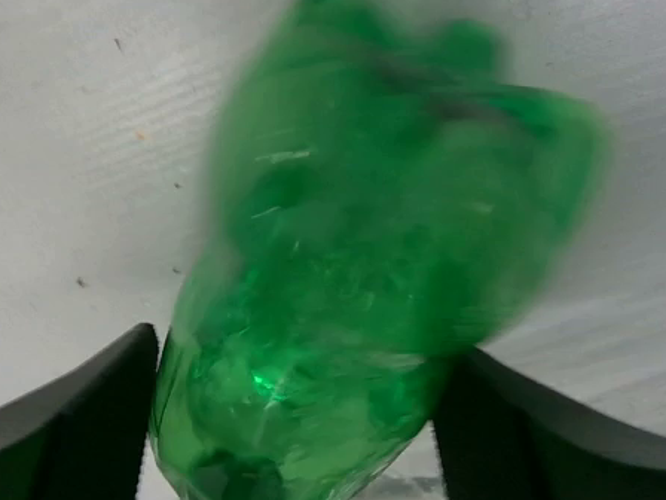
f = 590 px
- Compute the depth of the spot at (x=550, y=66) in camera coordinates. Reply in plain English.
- The spot at (x=550, y=66) has a depth from the camera of 11.3 cm.
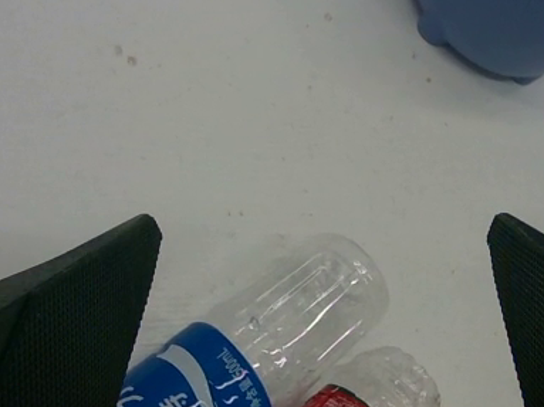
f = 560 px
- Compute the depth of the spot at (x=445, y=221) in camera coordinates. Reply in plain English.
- The spot at (x=445, y=221) has a depth from the camera of 42.6 cm.
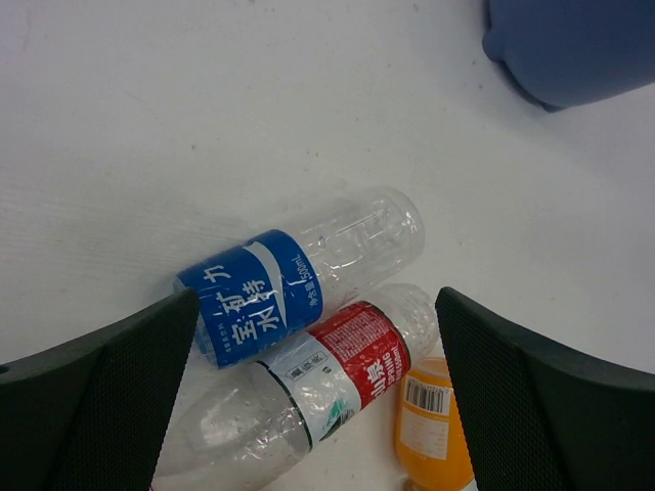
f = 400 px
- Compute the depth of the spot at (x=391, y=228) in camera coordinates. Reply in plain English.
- The spot at (x=391, y=228) has a depth from the camera of 34.0 cm.
